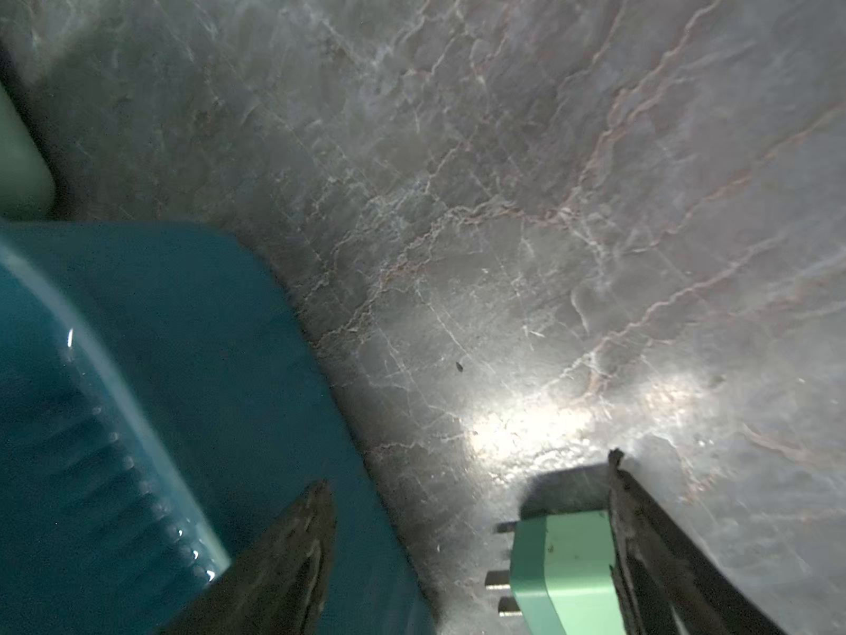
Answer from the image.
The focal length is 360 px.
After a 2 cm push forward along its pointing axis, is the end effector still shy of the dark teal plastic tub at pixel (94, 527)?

yep

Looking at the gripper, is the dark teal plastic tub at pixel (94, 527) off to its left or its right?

left

